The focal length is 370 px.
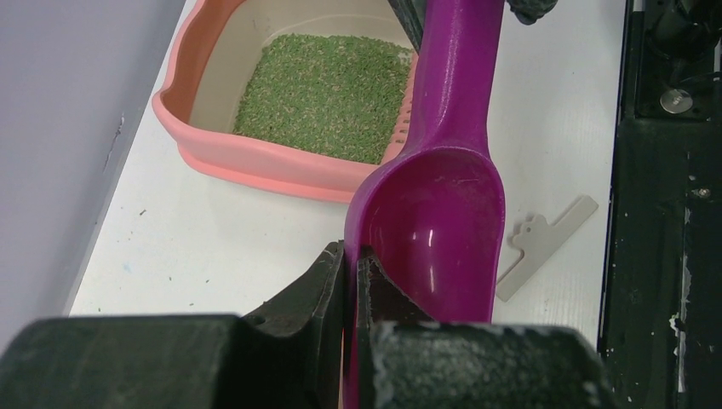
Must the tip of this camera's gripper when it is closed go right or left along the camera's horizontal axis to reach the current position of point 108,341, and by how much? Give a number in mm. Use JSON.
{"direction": "left", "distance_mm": 18}

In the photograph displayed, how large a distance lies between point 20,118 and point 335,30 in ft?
1.466

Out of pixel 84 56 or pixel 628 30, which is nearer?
pixel 628 30

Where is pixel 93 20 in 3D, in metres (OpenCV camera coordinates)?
(-0.417, -0.289, 0.558)

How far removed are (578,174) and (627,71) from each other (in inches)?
5.54

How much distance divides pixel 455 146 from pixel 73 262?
0.670 meters

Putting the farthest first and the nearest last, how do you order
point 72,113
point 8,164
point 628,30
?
point 72,113 → point 8,164 → point 628,30

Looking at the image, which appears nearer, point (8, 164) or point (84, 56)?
point (8, 164)

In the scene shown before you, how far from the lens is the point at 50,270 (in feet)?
1.823

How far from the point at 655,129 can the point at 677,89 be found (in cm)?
5.3

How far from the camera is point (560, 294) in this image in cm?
39.2

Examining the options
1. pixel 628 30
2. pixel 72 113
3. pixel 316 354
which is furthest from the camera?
pixel 72 113

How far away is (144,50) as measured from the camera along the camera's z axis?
64.6 centimetres

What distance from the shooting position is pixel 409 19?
13.5cm

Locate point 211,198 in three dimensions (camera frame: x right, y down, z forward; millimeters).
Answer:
(-225, -15, 536)

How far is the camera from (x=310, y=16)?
0.538 meters

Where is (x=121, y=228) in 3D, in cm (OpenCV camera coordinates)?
(-37.8, 3.0, 56.5)

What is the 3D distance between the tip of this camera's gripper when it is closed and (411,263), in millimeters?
25

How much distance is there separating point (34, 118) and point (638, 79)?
780mm

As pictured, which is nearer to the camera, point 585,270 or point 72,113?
point 585,270

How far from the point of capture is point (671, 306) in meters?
0.362

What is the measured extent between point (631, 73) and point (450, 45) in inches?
17.22

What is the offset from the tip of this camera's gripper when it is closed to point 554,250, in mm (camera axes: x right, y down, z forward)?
(210, 28, 251)

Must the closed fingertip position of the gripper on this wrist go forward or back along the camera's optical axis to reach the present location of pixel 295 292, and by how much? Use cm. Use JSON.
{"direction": "back", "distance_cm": 5.9}

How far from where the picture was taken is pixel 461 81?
118 millimetres

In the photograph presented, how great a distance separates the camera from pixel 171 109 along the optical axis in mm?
420

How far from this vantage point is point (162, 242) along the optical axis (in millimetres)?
539
